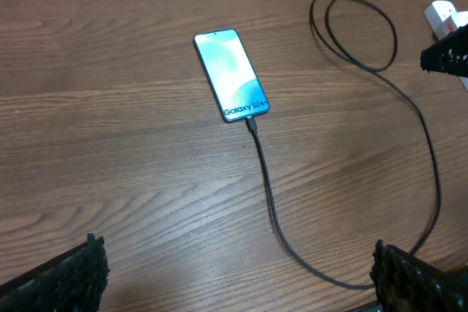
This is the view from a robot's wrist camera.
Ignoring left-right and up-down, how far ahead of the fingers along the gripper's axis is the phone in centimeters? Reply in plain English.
Something like 36.5 cm.
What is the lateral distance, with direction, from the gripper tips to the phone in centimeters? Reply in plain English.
About 0.9 cm to the left.
